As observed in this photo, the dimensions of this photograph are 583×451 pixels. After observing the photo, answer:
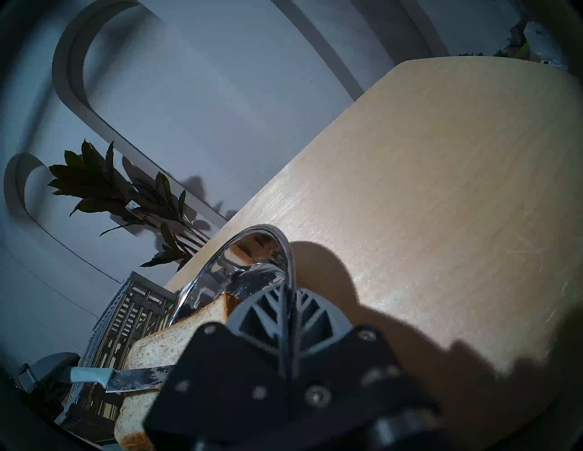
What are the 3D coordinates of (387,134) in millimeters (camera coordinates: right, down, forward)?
(102, -95, 220)

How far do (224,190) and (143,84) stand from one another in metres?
0.922

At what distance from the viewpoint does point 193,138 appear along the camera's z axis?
4.940 feet

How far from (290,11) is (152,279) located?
2468mm

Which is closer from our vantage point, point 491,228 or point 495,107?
point 491,228

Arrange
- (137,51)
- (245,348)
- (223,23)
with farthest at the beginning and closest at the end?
(137,51) → (223,23) → (245,348)

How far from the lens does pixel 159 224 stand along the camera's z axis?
1496 mm

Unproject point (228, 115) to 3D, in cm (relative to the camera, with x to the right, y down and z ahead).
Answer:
(-41.0, -75.7, 146.2)

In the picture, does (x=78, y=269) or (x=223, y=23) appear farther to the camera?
(x=78, y=269)

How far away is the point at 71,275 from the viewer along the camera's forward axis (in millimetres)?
1692

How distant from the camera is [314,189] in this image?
26.0 cm

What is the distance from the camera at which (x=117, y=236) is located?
5.762 feet

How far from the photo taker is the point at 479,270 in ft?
0.307

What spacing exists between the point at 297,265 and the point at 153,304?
0.964ft

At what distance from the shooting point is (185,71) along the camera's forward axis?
1282 millimetres

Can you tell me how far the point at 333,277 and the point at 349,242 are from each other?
3.0 cm

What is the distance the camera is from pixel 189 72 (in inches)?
50.74

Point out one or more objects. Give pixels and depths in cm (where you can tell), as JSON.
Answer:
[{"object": "bread", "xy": [164, 349], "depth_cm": 18.4}, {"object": "smeared blade", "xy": [136, 379]}]
